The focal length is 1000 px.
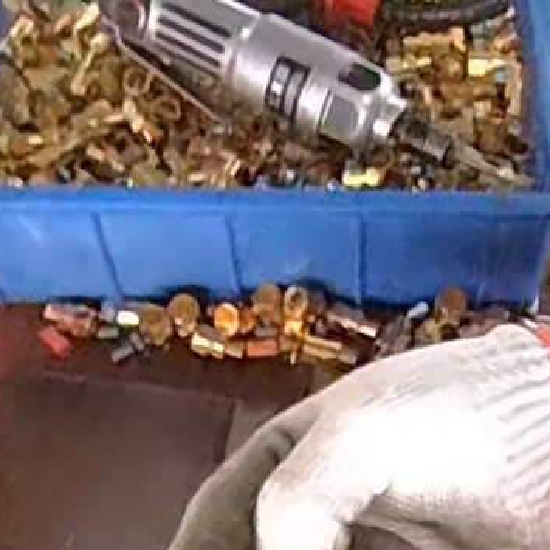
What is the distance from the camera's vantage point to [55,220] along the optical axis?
1.405 feet

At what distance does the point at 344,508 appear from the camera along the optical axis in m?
0.29

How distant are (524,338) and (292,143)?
17.3 cm

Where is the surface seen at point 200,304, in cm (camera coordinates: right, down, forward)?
(-3.3, 1.3, 45.6)

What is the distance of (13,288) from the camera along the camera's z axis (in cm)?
46.4

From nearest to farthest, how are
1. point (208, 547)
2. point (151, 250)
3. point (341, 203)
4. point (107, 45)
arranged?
point (208, 547) < point (341, 203) < point (151, 250) < point (107, 45)

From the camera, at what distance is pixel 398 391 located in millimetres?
304

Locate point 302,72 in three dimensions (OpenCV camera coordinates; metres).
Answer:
(0.012, -0.086, 0.422)

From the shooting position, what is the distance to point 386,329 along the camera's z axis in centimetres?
44.4

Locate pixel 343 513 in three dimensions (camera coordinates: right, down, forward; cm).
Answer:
(2.0, 6.8, 29.0)

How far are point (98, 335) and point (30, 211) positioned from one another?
7.1cm

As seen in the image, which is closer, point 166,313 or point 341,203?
point 341,203

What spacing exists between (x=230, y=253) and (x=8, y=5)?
0.627 feet

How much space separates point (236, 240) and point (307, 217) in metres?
0.04

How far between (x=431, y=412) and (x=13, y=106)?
28.5 centimetres

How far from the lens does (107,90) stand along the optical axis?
493 mm

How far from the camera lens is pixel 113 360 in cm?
45.4

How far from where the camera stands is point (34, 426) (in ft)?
1.39

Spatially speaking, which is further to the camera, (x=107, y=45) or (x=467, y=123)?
(x=107, y=45)

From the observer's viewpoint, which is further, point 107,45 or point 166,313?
point 107,45

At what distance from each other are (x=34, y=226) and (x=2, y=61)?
11.8cm

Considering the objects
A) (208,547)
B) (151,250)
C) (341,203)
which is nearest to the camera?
(208,547)

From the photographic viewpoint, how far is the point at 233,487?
318 millimetres
